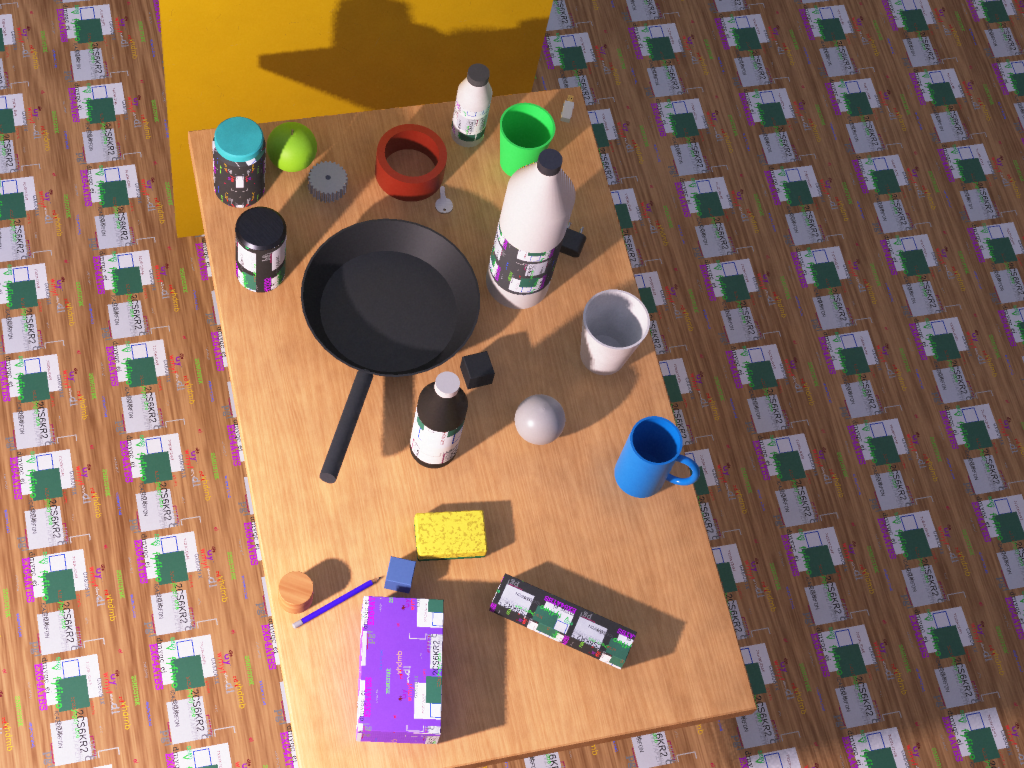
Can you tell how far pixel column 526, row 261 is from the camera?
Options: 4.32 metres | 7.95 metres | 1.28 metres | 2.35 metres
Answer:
2.35 metres
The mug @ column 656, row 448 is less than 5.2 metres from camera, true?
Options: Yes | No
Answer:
Yes
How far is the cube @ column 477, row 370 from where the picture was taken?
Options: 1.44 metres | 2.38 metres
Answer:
2.38 metres
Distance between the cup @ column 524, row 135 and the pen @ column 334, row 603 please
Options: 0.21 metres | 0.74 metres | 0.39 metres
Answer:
0.74 metres
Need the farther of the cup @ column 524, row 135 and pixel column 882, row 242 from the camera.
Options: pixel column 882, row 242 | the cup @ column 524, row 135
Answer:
pixel column 882, row 242
